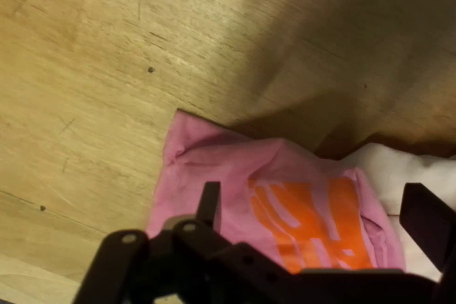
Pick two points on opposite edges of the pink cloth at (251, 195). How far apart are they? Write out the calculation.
True span ~ 16.5 cm
Opposite edges: (161, 172), (393, 231)
Span in pixels = sqrt((393 - 161)**2 + (231 - 172)**2) = 239 px
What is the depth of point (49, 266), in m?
0.338
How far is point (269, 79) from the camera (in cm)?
23.8
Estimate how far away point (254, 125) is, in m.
0.255
